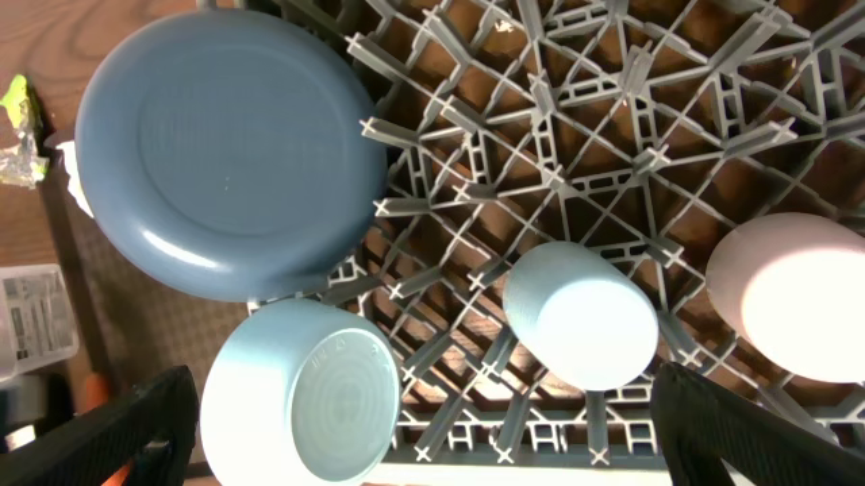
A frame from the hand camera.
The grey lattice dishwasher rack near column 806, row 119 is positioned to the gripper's right.
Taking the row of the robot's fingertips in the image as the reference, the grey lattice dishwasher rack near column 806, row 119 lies above it.
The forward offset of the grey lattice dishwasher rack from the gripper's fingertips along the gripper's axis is 7.8 in.
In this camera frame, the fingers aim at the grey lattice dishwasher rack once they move up.
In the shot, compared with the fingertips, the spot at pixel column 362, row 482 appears lower.
